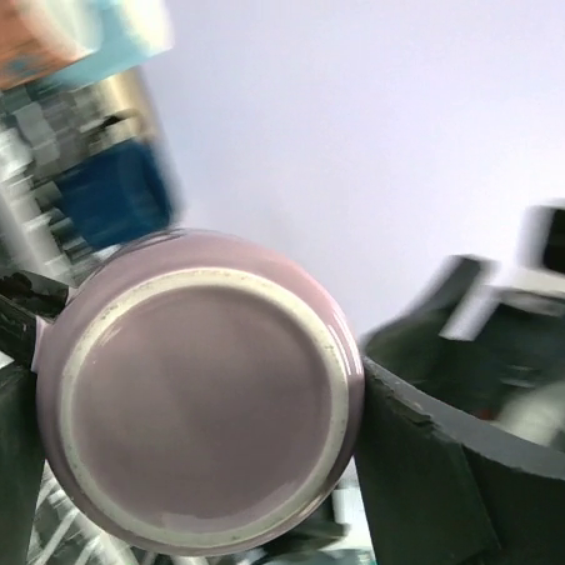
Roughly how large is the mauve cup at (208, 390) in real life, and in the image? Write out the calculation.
True size ≈ 7.8 cm
Edges: (38, 423), (360, 361)
Size in pixels = √((360 − 38)² + (423 − 361)²) = 328 px
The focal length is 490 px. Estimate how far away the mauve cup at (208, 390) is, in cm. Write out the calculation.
Depth = focal length × true size / size in pixels = 490 × 7.8 / 328 = 11.7 cm
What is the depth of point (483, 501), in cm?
7.4
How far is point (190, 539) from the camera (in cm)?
12.0
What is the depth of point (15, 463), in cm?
10.7
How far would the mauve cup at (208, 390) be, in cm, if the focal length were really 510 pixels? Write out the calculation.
Depth = focal length × true size / size in pixels = 510 × 7.8 / 328 = 12.1 cm
